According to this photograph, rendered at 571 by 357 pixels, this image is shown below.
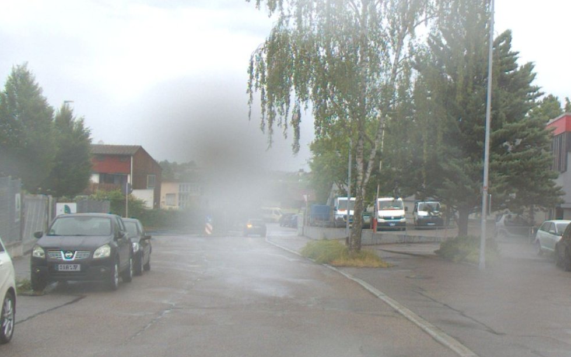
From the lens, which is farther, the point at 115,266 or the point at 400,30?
the point at 400,30

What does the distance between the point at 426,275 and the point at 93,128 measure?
39.1m

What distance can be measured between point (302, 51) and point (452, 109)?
5.89 meters

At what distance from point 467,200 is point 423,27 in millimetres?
6535

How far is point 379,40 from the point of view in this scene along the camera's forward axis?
113 feet

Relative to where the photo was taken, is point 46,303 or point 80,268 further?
point 80,268

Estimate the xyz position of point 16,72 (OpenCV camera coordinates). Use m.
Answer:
(-14.31, -5.38, 51.36)

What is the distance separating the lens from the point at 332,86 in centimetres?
3076

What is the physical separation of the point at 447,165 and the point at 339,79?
4990 mm

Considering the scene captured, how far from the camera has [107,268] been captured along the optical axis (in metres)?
20.1

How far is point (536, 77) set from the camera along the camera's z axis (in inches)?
1394

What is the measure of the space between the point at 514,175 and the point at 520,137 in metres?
1.26

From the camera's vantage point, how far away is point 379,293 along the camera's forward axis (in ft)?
66.0

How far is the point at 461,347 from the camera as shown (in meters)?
11.4

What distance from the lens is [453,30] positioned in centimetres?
3255

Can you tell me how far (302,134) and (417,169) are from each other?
19.2 feet

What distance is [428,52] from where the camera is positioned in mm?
32686

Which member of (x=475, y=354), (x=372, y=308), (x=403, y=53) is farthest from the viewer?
(x=403, y=53)

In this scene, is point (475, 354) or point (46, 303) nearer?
point (475, 354)

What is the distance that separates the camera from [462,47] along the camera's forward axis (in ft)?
98.7

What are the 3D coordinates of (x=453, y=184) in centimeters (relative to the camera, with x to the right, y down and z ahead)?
(573, 20, 3183)

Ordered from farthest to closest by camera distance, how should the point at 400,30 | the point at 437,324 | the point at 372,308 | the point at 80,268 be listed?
the point at 400,30, the point at 80,268, the point at 372,308, the point at 437,324

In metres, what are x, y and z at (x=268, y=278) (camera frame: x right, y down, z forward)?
(-0.45, 2.60, 25.67)
